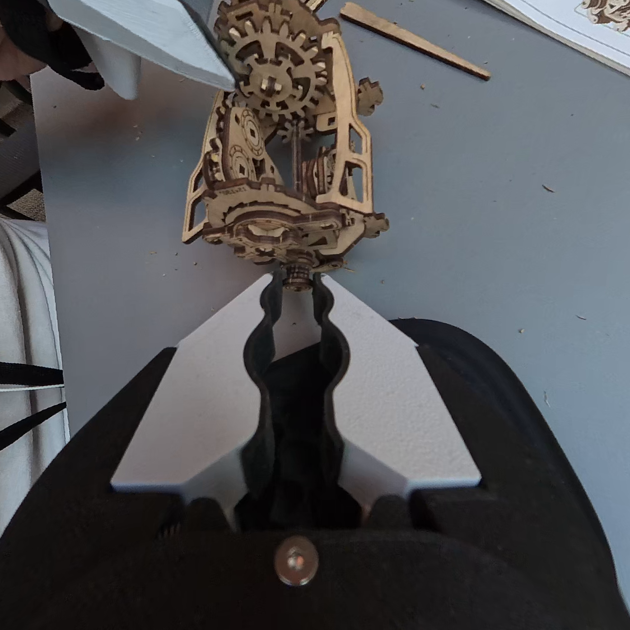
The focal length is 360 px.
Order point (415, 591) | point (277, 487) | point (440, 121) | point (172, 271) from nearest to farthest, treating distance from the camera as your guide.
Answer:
point (415, 591)
point (277, 487)
point (440, 121)
point (172, 271)

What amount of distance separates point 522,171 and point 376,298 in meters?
0.08

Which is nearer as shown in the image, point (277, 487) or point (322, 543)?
point (322, 543)

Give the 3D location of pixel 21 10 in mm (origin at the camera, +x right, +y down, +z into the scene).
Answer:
(-116, -119, 136)

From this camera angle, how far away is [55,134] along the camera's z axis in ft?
0.93

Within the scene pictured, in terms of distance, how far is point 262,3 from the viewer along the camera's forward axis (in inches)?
4.89

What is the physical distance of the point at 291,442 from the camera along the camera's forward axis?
0.14 meters

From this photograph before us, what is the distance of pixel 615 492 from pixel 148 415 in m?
0.15

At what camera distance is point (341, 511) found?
0.432ft

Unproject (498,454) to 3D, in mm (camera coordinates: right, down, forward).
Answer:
(34, 26, 70)

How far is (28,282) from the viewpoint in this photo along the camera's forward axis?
248 mm

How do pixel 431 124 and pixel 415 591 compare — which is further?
pixel 431 124

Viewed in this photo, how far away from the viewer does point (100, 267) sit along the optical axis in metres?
0.23

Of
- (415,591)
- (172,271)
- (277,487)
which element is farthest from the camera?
(172,271)

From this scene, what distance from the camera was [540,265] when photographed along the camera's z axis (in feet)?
0.48

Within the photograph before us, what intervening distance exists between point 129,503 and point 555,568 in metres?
0.07

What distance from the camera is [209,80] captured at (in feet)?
0.43

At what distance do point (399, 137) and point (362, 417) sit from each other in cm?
15.6

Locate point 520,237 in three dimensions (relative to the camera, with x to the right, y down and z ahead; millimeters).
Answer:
(84, -32, 153)

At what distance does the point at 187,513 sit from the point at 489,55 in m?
0.23

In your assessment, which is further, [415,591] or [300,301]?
[300,301]

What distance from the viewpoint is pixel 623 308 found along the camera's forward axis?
0.445 feet

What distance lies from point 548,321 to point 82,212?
0.934 ft
